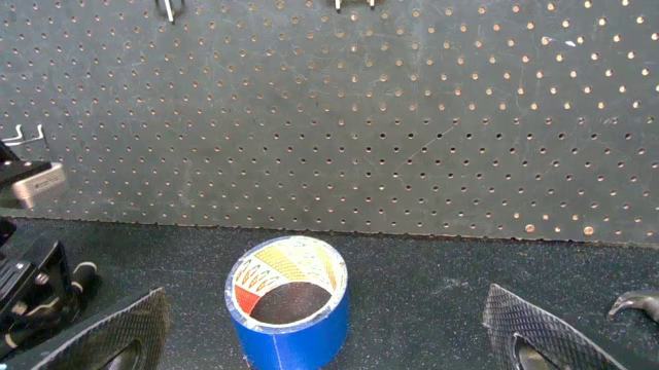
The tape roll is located 20.0 cm from the end effector's fingertips.
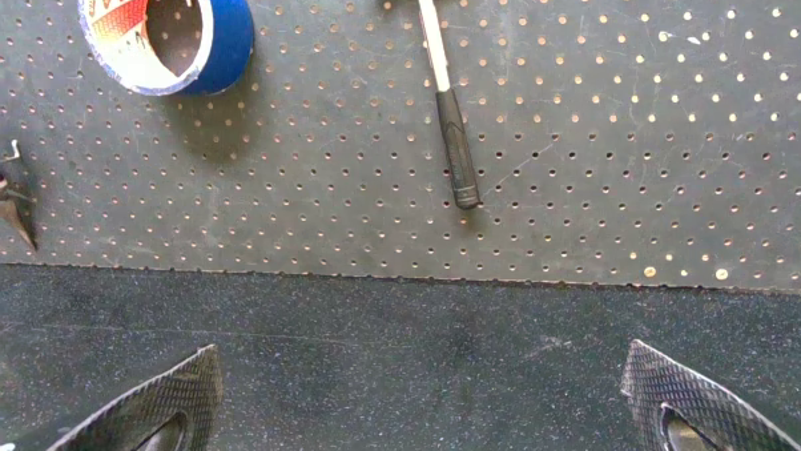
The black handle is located 22.0 cm from the end effector's fingertips.
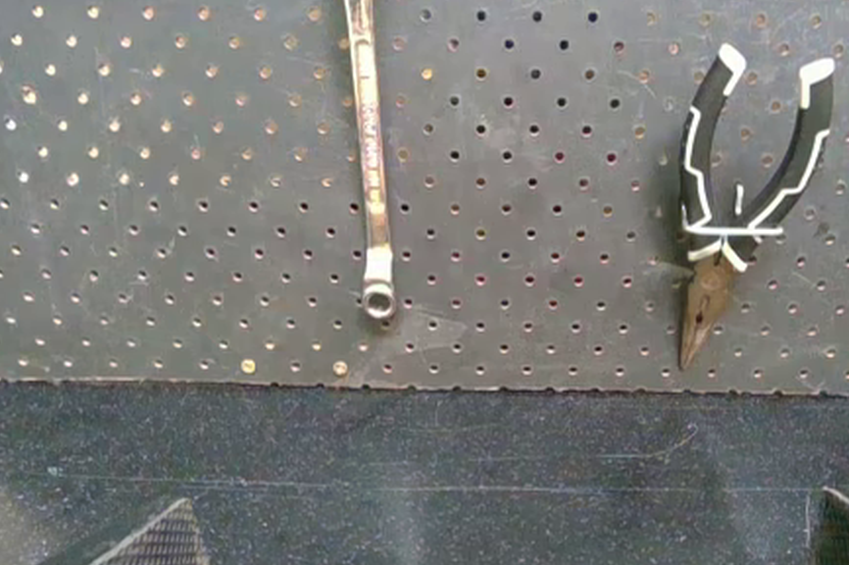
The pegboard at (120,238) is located 31.6 cm from the end effector's fingertips.
